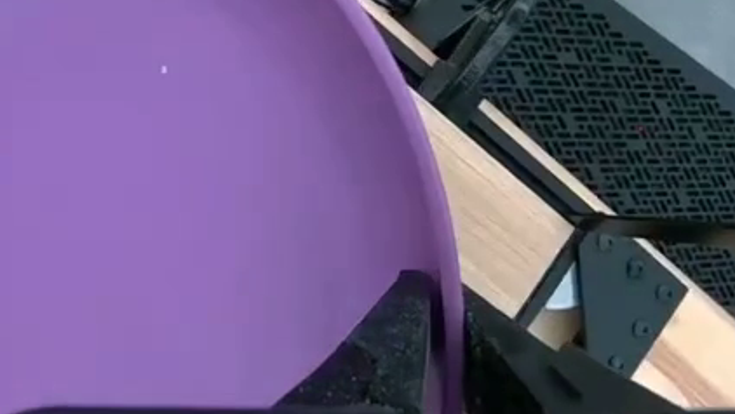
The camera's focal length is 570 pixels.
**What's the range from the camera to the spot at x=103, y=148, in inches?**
5.3 inches

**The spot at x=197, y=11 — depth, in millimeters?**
124 millimeters

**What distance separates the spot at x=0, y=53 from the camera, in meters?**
0.134 meters

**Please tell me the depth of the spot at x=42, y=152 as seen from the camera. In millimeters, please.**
138 millimeters

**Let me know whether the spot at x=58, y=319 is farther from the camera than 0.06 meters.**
yes

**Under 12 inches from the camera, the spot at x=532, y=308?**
yes

